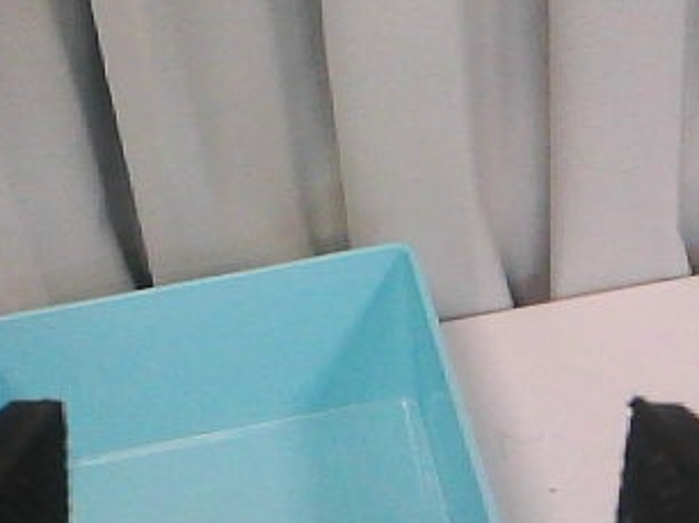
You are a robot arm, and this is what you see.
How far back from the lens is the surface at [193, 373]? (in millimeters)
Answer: 622 mm
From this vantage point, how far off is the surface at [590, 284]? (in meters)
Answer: 0.718 m
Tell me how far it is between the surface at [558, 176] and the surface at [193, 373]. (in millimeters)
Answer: 242 mm
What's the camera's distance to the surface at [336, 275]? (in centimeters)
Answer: 60.9 cm
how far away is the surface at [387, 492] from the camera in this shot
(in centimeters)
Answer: 59.0 cm
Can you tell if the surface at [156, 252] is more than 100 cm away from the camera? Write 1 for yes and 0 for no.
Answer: 0
